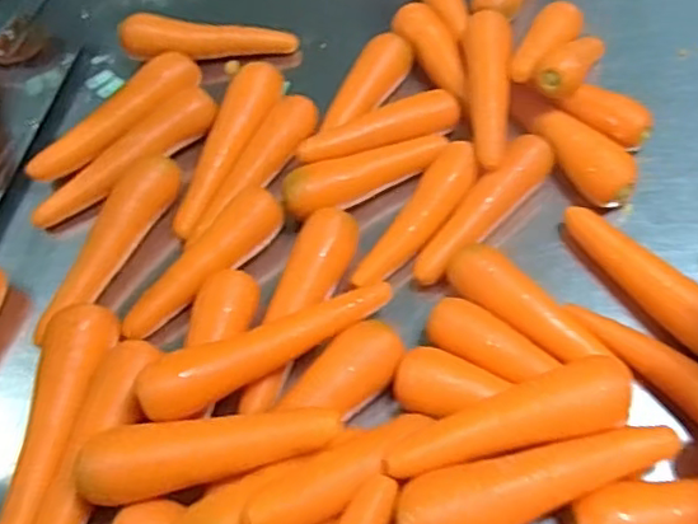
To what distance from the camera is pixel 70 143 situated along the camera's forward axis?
0.702 m

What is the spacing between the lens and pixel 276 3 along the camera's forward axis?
0.878 meters

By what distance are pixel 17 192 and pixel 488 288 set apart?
18.26 inches

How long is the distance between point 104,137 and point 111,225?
0.111m

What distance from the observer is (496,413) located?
468 millimetres

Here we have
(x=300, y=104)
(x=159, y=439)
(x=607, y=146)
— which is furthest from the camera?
(x=300, y=104)

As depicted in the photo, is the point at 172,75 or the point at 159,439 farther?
the point at 172,75

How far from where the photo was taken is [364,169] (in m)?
0.647

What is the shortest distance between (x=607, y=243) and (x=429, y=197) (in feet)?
0.507

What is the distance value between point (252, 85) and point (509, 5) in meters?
0.281

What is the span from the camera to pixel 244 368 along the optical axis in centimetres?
53.8

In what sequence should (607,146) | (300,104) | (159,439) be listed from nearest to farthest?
(159,439)
(607,146)
(300,104)

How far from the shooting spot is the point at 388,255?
23.86 inches

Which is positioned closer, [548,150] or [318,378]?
[318,378]

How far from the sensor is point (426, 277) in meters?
0.599

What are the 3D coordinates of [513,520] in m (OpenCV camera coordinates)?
(0.101, 0.156, 0.450)

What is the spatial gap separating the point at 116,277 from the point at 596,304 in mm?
406

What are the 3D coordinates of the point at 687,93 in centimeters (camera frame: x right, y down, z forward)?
(34.3, -16.9, 67.2)

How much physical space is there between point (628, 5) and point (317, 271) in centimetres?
47.3

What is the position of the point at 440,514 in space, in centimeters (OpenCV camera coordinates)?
(5.6, 14.7, 44.2)

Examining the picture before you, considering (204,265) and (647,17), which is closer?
(204,265)

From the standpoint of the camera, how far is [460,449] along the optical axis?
463 mm

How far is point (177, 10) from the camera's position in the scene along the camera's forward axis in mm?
911
